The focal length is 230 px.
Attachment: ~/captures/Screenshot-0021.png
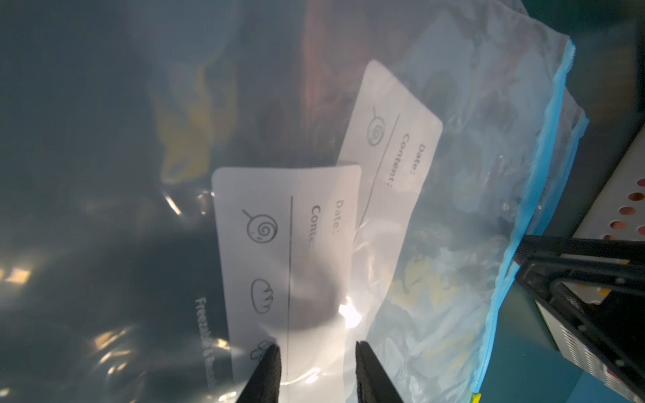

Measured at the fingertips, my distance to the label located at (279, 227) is 5.3 centimetres.
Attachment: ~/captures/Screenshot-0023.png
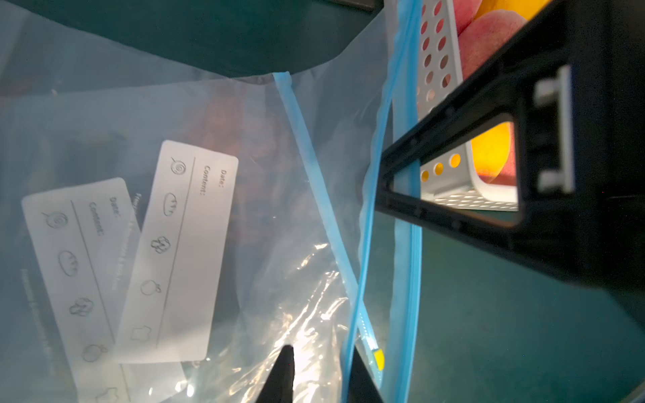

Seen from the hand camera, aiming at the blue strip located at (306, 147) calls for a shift up.
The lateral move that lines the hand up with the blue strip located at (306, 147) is 1.0 centimetres to the left.
